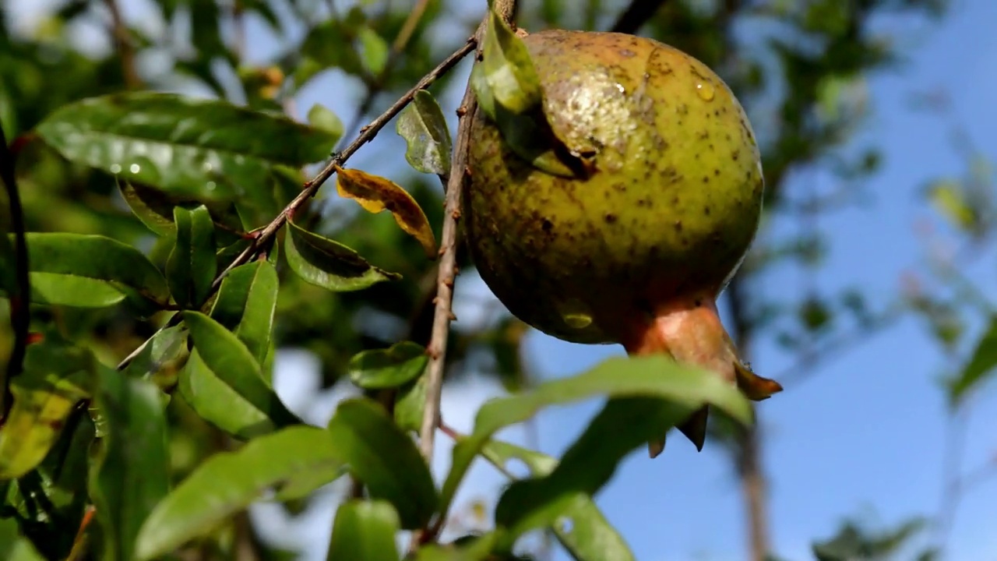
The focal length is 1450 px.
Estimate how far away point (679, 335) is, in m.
0.352
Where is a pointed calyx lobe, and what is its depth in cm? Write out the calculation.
Location: (695, 347)
Edge pixels: (657, 305), (755, 400)
Size in pixels = √((755 − 657)² + (400 − 305)²) = 136 px
Real size ≈ 3.3 cm
Distance = focal length × real size ÷ size in pixels = 1450 × 3.3 ÷ 136 = 35.2 cm
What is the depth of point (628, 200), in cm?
33.6
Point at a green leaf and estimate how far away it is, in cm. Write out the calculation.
Location: (593, 386)
Edge pixels: (456, 446), (719, 377)
Size in pixels = √((719 − 456)² + (446 − 377)²) = 272 px
Real size ≈ 4.8 cm
Distance = focal length × real size ÷ size in pixels = 1450 × 4.8 ÷ 272 = 25.6 cm
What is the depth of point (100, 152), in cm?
37.8
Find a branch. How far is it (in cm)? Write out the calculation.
Location: (321, 178)
Edge pixels: (121, 369), (473, 40)
Size in pixels = √((473 − 121)² + (369 − 40)²) = 482 px
Real size ≈ 11.9 cm
Distance = focal length × real size ÷ size in pixels = 1450 × 11.9 ÷ 482 = 35.8 cm
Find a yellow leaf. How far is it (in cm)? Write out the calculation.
Location: (388, 199)
Edge pixels: (336, 167), (435, 238)
Size in pixels = √((435 − 336)² + (238 − 167)²) = 122 px
Real size ≈ 3.0 cm
Distance = focal length × real size ÷ size in pixels = 1450 × 3.0 ÷ 122 = 35.7 cm
